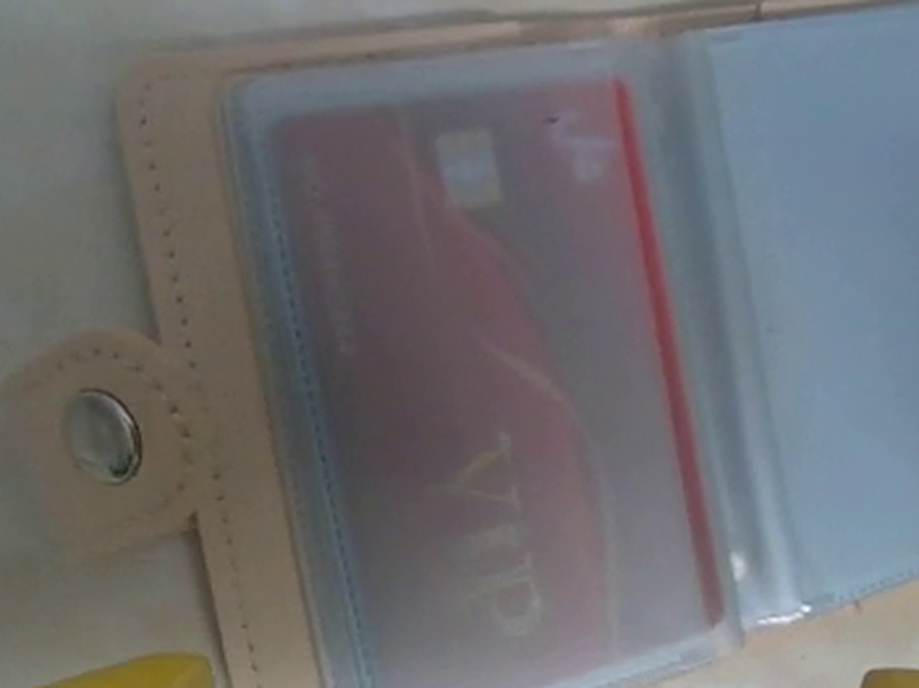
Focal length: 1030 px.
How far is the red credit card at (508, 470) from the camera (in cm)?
14.7
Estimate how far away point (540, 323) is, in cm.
14.9
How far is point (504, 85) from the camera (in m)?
0.148
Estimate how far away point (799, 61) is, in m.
0.166
